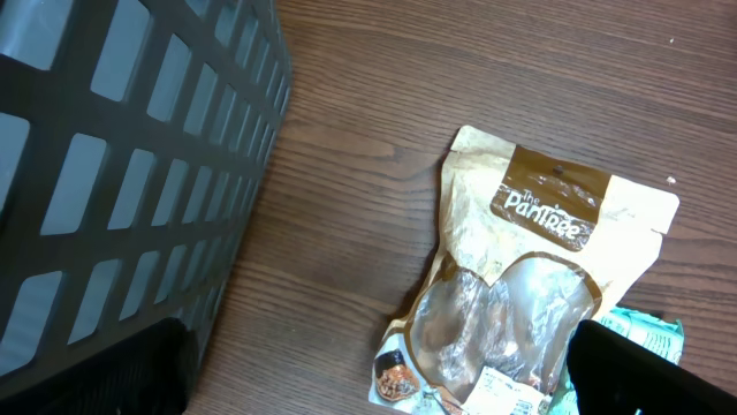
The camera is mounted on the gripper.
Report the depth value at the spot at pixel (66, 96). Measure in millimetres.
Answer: 94
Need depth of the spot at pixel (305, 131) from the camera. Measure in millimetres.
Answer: 310
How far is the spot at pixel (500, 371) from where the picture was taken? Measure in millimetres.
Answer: 267
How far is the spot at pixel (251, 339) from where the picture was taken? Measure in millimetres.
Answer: 308
